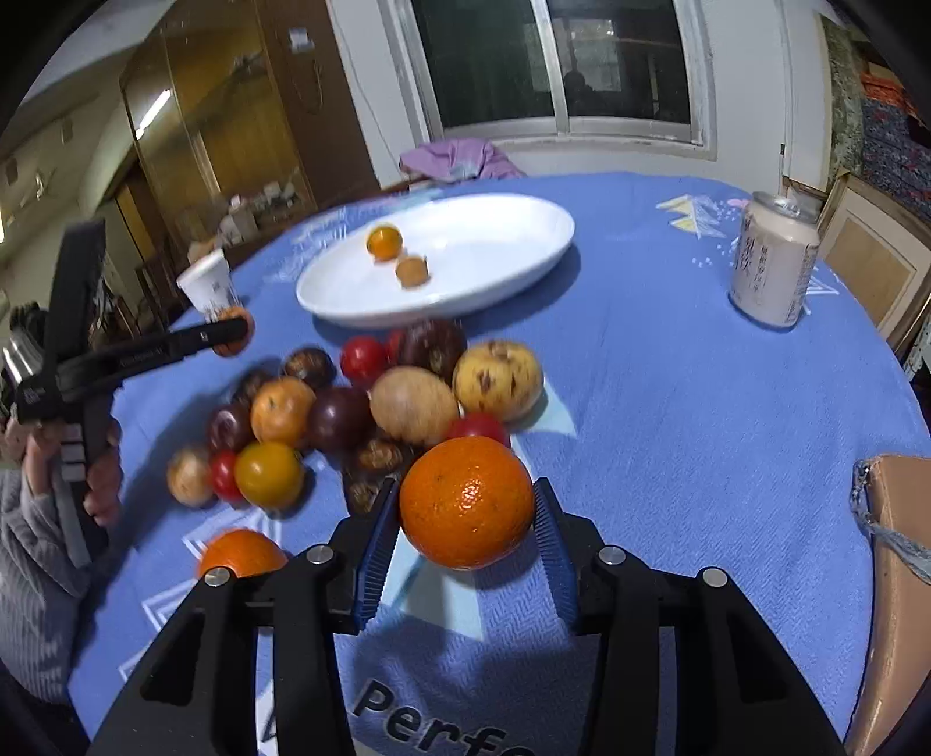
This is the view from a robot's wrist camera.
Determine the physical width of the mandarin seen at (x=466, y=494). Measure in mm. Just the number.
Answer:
44
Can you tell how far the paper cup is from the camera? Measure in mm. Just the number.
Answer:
325
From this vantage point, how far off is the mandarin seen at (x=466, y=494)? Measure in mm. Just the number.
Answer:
103
